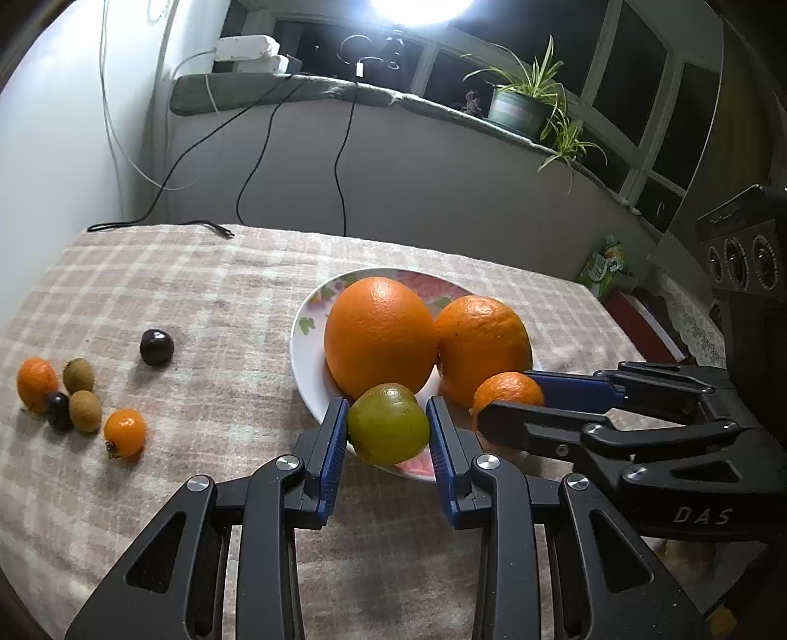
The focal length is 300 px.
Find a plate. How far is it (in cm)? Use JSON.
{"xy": [301, 345], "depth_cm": 17.0}
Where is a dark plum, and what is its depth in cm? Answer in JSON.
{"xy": [156, 347], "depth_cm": 15.5}
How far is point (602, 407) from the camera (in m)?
0.118
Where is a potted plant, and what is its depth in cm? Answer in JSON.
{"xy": [522, 106], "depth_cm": 49.9}
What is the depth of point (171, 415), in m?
0.139
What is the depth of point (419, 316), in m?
0.160
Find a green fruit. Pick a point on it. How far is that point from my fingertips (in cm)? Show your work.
Where the fingertips would meet: at (387, 407), depth ≈ 13.1 cm
Green fruit: at (389, 425), depth ≈ 10.4 cm
Forward = object depth − fingertip depth = 10.4 − 13.1 = -2.7 cm
Right of the fingertips ≈ 0.1 cm
Down from the fingertips ≈ 0.0 cm
Distance = √(forward² + right² + down²) = √((-2.7)² + 0.1² + 0.0²) = 2.7 cm
